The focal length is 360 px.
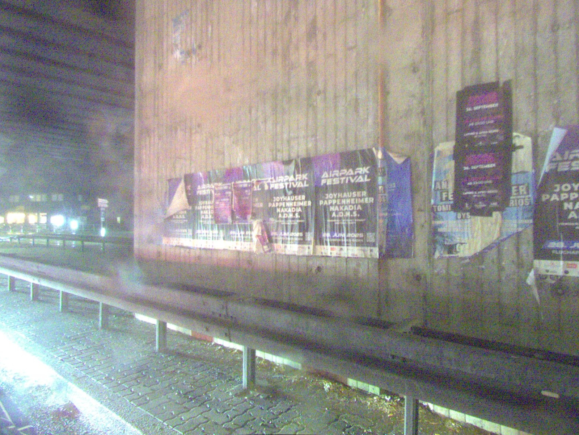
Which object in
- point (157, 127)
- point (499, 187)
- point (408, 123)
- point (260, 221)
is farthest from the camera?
point (157, 127)

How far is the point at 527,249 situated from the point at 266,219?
2073 millimetres

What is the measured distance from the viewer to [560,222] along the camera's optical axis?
2087 millimetres

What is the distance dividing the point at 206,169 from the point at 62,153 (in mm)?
18306

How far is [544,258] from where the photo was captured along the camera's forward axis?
83.5 inches

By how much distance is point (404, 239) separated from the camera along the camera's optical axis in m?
2.67

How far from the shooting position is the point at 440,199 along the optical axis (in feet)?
8.19

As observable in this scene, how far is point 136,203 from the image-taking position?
4.98 metres

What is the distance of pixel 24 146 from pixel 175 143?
16979mm

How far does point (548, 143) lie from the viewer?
212cm

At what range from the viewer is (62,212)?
55.7 m

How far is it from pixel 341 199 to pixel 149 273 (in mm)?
8190

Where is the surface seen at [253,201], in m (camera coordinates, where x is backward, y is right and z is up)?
(-3.56, -0.35, 0.16)

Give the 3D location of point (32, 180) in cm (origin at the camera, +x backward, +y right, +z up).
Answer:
(-5673, -4110, 568)

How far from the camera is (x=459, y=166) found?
2446mm

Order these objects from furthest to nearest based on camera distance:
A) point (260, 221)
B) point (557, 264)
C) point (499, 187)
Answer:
point (260, 221) → point (499, 187) → point (557, 264)

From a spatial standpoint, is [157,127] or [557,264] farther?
[157,127]

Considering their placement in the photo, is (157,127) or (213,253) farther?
(157,127)

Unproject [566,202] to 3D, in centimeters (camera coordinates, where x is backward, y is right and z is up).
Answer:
(-208, 157, 8)

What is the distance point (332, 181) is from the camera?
9.88 feet

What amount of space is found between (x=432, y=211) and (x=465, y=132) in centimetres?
55

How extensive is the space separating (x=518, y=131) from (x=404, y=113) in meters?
0.77

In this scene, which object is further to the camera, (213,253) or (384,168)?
(213,253)
